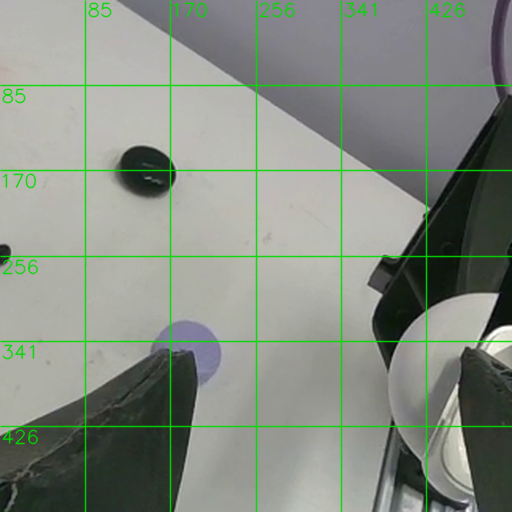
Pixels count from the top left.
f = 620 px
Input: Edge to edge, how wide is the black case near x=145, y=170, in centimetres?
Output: 4.8 cm
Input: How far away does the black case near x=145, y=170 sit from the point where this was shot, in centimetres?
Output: 53.4 cm
